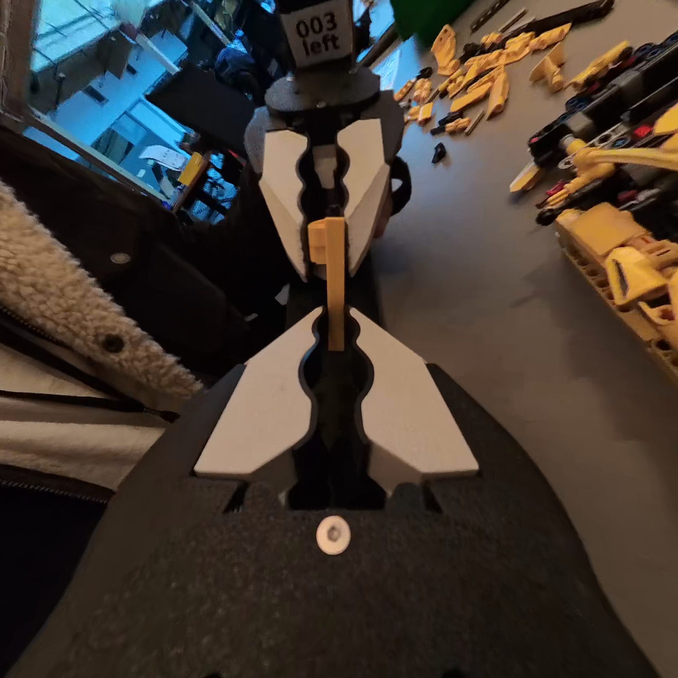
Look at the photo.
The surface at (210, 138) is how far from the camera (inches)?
Close to 36.7 inches.
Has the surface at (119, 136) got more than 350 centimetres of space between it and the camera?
Yes.
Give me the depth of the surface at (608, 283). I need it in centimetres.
Roughly 13.8 centimetres.
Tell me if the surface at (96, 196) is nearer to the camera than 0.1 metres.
No.
